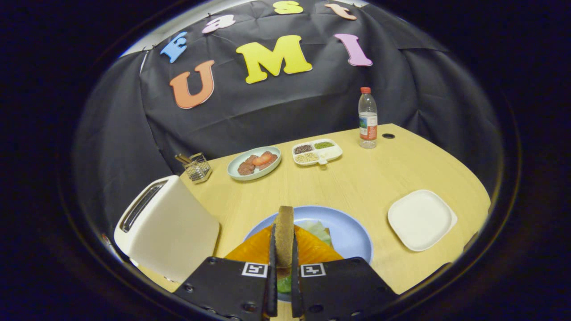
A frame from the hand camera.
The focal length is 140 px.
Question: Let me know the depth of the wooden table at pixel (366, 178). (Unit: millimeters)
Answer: 321 millimeters

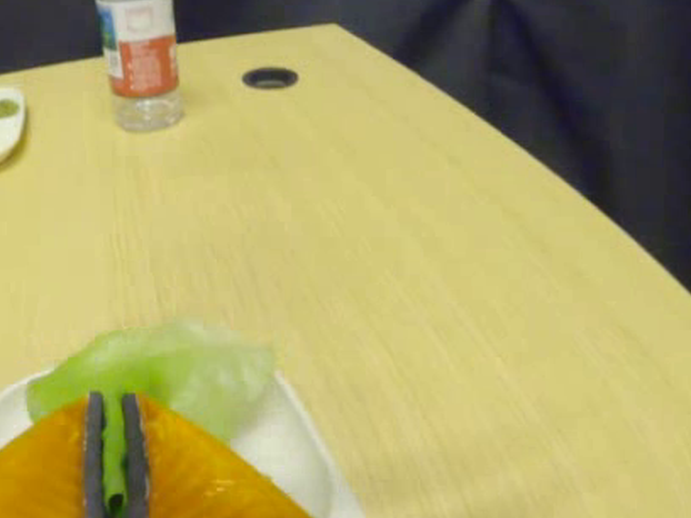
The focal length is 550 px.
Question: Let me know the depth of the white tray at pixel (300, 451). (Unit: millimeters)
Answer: 206 millimeters

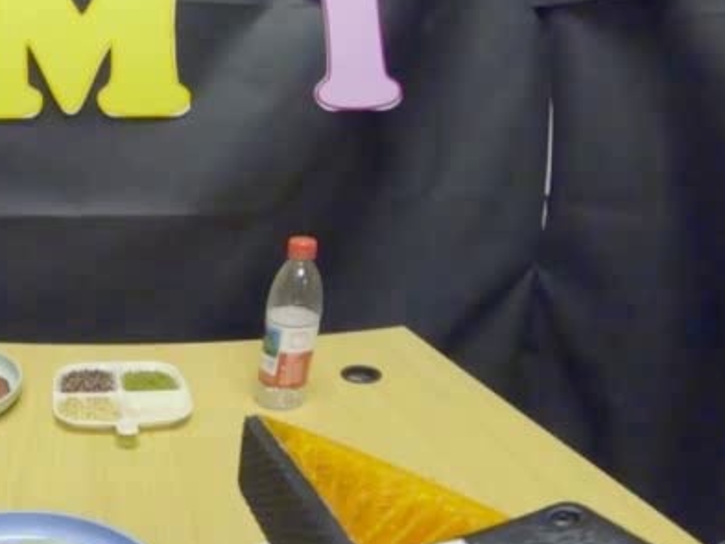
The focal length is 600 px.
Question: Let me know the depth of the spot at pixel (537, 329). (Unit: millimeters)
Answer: 1235 millimeters

